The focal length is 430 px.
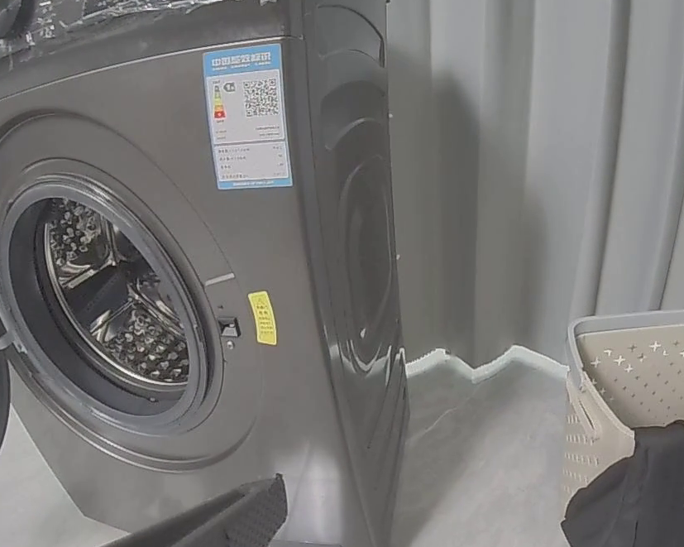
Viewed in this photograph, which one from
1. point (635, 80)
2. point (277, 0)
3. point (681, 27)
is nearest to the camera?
point (277, 0)

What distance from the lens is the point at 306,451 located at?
1.572ft

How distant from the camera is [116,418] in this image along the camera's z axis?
56.6 cm

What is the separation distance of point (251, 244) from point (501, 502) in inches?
24.90

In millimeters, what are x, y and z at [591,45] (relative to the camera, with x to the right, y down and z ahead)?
(449, -446, 658)

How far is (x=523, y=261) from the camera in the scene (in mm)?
957

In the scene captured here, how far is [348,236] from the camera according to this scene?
464 millimetres

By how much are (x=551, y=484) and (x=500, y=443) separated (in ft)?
0.470

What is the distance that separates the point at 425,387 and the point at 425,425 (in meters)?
0.134

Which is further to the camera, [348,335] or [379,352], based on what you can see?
[379,352]

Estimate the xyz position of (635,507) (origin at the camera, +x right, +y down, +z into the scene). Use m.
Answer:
(0.282, 0.249, 0.335)

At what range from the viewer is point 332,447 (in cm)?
46.6

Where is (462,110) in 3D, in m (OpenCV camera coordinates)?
(0.227, -0.327, 0.797)

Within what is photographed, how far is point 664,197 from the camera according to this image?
0.721 m

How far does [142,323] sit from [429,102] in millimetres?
720

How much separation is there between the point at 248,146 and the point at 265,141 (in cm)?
1.6

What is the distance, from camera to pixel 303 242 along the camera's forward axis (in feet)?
1.216

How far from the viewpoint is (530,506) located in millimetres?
654

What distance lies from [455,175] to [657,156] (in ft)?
1.445

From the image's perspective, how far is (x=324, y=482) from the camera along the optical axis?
1.631 feet

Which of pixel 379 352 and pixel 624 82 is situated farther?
pixel 624 82

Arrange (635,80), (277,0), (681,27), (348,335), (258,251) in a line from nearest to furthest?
(277,0), (258,251), (348,335), (681,27), (635,80)

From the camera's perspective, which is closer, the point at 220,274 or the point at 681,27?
the point at 220,274
